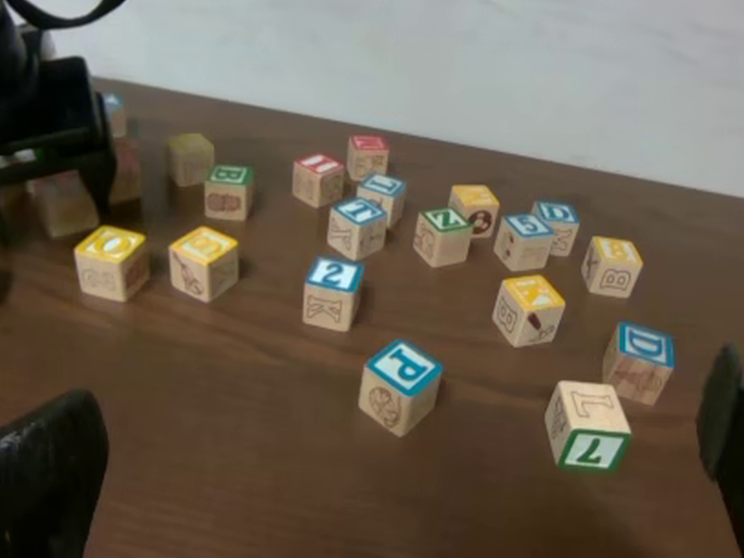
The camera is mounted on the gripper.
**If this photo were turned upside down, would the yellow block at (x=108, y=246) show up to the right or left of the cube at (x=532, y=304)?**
right

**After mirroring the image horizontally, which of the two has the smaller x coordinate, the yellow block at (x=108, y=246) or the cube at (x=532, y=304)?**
the cube

